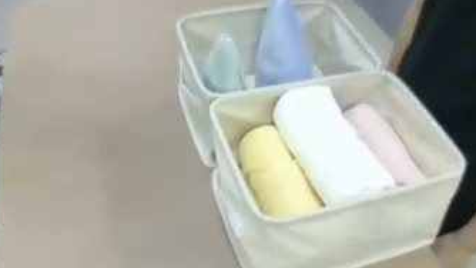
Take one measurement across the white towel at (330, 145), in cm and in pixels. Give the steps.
Real size ~ 8.2 cm
Opposite edges: (303, 165), (354, 129)
Size in the image = sqrt((354 - 303)**2 + (165 - 129)**2) = 62 px
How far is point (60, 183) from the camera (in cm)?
75.7
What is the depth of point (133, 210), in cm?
72.9
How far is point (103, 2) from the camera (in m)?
1.114
